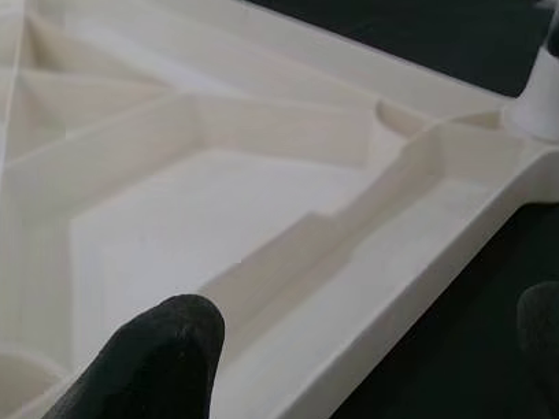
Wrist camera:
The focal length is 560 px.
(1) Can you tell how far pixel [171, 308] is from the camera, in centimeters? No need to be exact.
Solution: Looks like 9 cm.
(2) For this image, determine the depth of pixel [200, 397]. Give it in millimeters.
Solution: It's roughly 89 mm from the lens.
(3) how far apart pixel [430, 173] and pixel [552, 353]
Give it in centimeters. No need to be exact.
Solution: I'd say 22 cm.
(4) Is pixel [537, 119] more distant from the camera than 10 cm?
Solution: yep
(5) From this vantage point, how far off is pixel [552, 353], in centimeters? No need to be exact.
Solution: About 9 cm.
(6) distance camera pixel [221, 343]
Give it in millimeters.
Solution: Around 104 mm.
